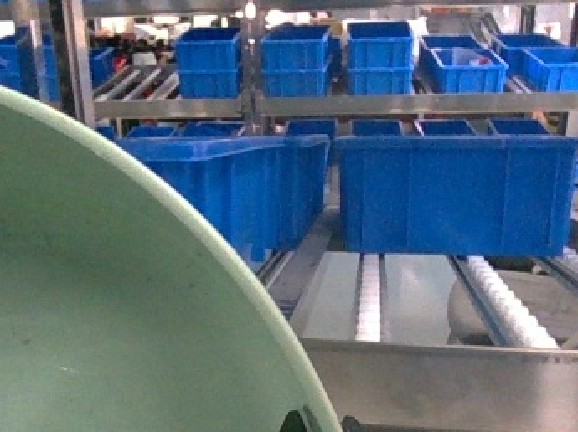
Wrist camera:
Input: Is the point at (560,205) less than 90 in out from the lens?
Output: Yep
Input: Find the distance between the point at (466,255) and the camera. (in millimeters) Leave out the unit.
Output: 1021
